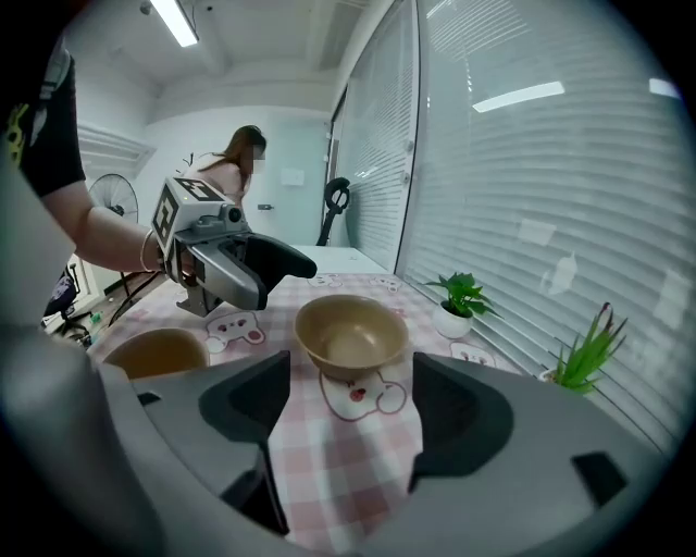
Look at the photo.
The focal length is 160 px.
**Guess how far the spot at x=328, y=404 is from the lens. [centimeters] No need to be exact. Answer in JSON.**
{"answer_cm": 12}

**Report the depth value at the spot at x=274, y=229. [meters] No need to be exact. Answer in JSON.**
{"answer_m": 2.13}

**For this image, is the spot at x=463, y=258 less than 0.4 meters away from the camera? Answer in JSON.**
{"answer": true}

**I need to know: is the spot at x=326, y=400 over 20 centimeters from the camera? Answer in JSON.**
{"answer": false}

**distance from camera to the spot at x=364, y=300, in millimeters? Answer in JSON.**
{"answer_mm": 219}

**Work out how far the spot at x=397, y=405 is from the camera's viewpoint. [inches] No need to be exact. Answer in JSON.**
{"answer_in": 5}

